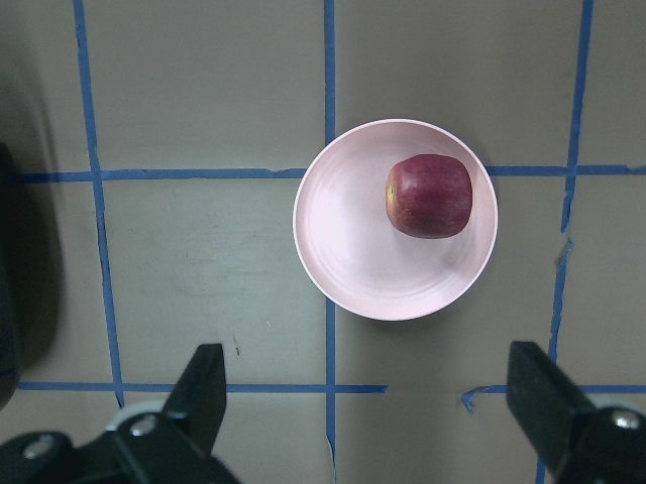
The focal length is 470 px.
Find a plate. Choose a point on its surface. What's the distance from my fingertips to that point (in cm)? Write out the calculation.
Where the fingertips would meet: at (365, 354), depth: about 15.9 cm
Plate: at (385, 274), depth: about 48.5 cm
Ahead = object depth - fingertip depth = 48.5 - 15.9 = 32.6 cm
Right of the fingertips: about 4.4 cm
Down from the fingertips: about -0.3 cm
Total distance = sqrt(ahead^2 + right^2 + down^2) = sqrt(32.6^2 + 4.4^2 + (-0.3)^2) = 32.9 cm
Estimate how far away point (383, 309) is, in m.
0.478
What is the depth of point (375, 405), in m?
0.523
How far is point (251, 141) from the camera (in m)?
0.469
